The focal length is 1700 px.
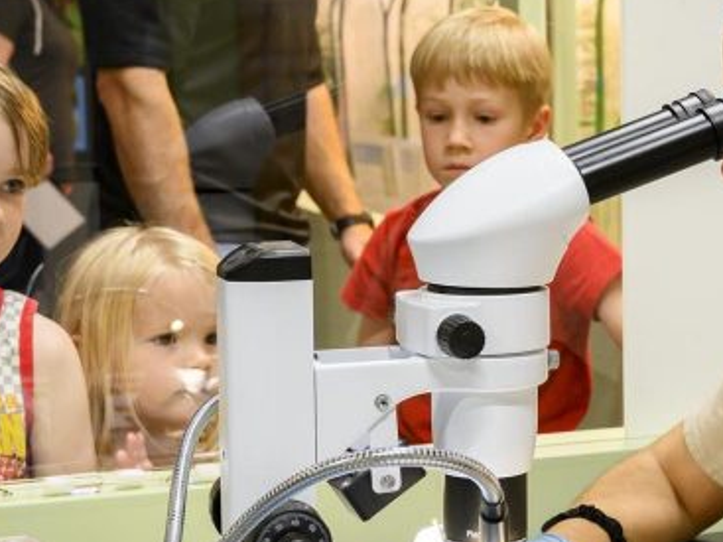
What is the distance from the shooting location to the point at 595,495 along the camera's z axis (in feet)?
6.12

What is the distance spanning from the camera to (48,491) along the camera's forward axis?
6.61ft

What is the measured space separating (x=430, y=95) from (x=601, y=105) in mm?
221

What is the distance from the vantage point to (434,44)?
2101mm

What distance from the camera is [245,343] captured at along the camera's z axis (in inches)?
54.5

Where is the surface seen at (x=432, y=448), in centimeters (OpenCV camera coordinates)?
(6, 14, 133)

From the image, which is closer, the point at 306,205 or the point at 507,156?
the point at 507,156

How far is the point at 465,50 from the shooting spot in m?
2.11

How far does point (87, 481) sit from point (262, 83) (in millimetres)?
511

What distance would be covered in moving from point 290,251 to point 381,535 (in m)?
0.75

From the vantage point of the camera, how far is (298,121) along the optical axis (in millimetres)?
2064

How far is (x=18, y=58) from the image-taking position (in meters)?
1.98

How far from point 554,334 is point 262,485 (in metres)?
0.80

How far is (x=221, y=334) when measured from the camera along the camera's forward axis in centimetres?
141

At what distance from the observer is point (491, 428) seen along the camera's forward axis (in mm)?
1368

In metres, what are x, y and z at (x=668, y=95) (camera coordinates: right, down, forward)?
(0.39, -0.22, 2.11)

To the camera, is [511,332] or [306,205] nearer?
[511,332]

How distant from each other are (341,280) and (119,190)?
0.29 meters

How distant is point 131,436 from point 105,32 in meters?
0.48

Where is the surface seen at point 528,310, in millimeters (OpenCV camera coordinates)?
(135, 32, 1361)

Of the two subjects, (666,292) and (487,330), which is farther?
(666,292)
